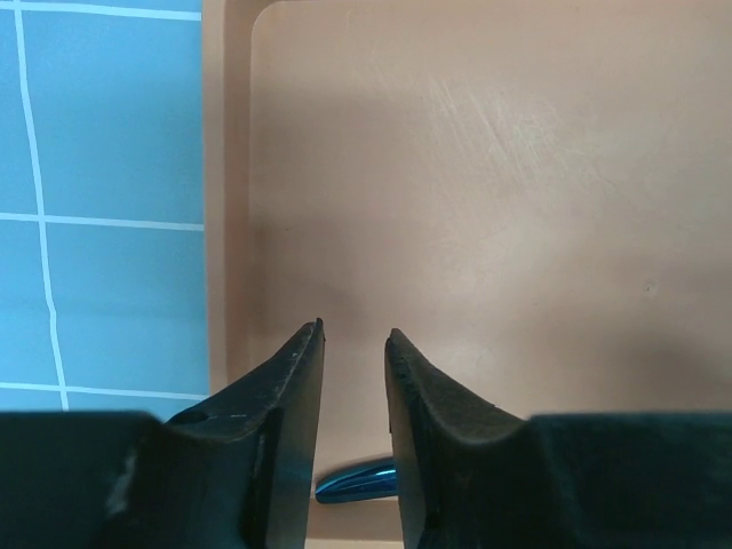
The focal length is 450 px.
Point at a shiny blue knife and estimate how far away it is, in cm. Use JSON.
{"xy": [372, 479], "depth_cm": 19.8}
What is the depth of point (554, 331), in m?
0.181
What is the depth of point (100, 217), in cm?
19.1
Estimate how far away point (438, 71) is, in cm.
15.9
